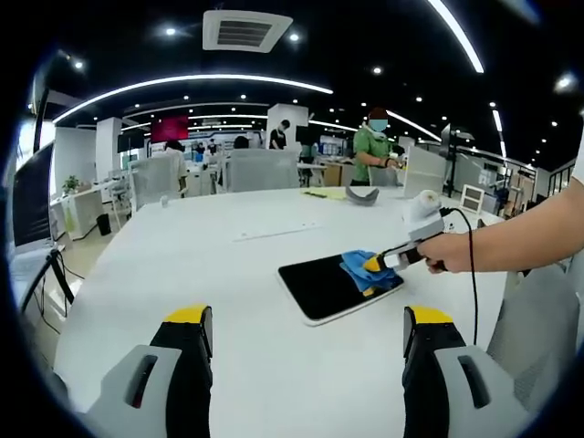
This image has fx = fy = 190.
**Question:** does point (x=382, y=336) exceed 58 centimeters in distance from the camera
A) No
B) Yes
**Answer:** A)

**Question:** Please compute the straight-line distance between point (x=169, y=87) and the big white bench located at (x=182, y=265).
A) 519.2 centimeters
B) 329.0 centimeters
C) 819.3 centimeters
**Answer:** A)

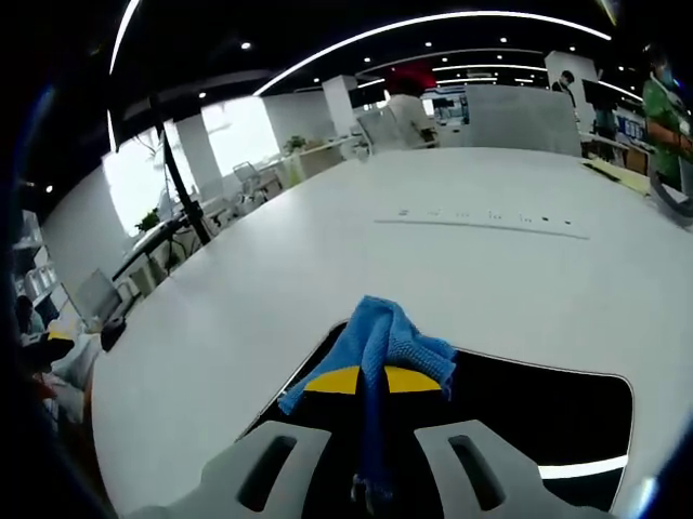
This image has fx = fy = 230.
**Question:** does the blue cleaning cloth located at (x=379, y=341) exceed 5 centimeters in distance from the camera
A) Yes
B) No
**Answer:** A)

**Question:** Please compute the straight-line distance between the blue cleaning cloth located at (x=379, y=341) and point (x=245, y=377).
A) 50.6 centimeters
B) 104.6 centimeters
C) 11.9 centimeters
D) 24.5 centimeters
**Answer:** C)

